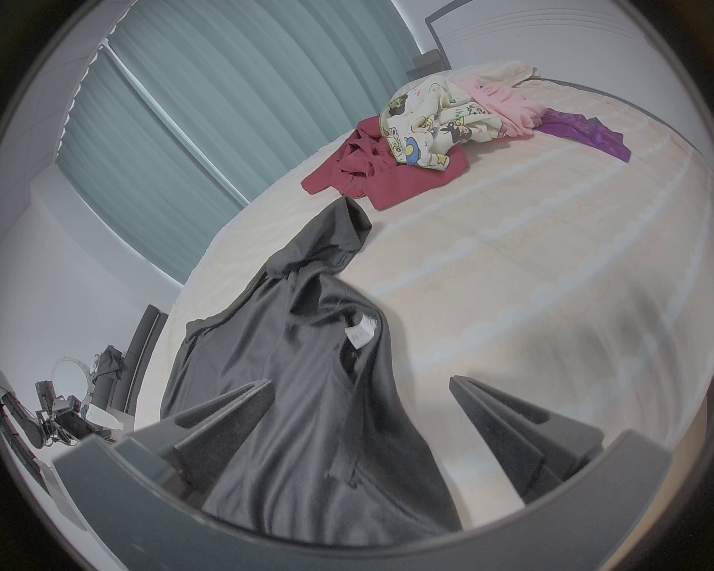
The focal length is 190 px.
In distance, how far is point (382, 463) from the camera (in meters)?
0.095

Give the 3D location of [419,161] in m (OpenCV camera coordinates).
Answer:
(0.080, -0.160, 0.214)

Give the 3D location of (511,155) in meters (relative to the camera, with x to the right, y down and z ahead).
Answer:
(0.225, -0.190, 0.197)

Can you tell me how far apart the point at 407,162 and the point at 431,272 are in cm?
16.3

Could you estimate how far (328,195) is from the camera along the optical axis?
0.410 metres

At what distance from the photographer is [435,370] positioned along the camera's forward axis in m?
0.121

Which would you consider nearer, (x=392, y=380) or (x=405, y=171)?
(x=392, y=380)

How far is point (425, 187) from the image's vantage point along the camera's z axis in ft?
0.768

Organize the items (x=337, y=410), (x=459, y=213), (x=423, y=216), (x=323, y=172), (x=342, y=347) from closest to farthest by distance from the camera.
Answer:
1. (x=337, y=410)
2. (x=342, y=347)
3. (x=459, y=213)
4. (x=423, y=216)
5. (x=323, y=172)

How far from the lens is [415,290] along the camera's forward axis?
16.6cm

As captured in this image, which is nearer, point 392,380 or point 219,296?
point 392,380

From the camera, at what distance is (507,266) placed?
0.430ft

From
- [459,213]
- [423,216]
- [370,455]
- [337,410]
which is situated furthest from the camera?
[423,216]

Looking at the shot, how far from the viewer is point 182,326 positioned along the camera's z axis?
512 millimetres

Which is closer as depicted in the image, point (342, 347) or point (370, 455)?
point (370, 455)

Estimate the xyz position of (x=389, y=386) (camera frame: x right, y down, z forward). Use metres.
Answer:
(0.023, 0.070, 0.123)

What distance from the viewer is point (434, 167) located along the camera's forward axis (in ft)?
0.720

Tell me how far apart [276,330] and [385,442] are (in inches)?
7.03

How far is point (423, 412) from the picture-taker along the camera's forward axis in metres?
0.109

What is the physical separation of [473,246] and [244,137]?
1708 mm

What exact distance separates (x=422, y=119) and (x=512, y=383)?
0.988ft

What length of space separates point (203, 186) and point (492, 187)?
1.980 metres

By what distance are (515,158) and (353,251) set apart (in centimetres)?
26.9
